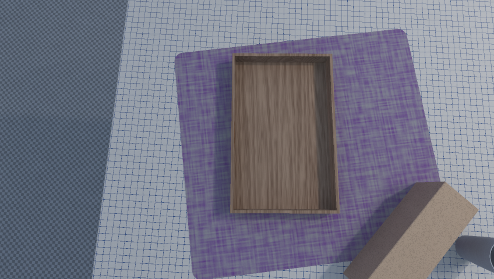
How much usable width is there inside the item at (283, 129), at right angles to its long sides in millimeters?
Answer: 156 millimeters
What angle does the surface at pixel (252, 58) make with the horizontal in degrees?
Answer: 89°
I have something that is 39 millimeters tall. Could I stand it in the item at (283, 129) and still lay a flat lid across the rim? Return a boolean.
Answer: false
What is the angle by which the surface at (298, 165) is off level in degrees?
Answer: 0°
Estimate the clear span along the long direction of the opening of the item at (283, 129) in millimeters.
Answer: 249 millimeters
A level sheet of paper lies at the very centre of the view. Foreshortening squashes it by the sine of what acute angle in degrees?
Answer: 80°
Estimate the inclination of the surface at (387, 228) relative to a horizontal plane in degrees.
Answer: 90°
